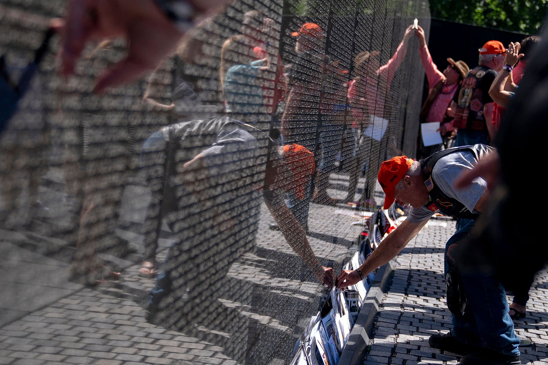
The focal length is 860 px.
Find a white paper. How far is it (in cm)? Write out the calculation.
Location: (340, 316)
Edges: (336, 287), (343, 348)
Size in the image = sqrt((343 - 336)^2 + (348 - 287)^2) = 61 px
Real size: about 26.8 cm
Distance = focal length * real size / size in the image = 860 * 26.8 / 61 = 377.8 cm
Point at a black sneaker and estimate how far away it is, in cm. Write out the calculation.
Location: (491, 361)
Edges: (459, 360), (520, 363)
Size in the image = sqrt((520 - 459)^2 + (363 - 360)^2) = 61 px
Real size: about 27.1 cm
Distance = focal length * real size / size in the image = 860 * 27.1 / 61 = 382.1 cm
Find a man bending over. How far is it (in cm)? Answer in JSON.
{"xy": [481, 291], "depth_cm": 379.7}
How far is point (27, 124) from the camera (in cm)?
160.8
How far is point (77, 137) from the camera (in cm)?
168.1
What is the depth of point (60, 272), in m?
1.680
